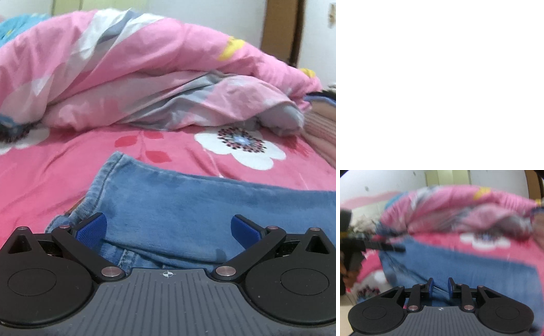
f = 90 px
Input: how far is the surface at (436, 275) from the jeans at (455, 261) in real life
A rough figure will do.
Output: around 6 centimeters
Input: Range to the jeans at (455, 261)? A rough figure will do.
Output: around 24 centimeters
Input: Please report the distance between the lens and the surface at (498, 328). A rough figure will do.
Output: around 3 centimeters
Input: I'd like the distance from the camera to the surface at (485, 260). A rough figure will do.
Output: around 21 centimeters
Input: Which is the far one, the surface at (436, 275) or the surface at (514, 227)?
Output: the surface at (514, 227)
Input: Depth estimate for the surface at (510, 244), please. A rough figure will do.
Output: around 33 centimeters
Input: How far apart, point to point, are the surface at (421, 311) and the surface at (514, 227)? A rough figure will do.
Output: around 48 centimeters
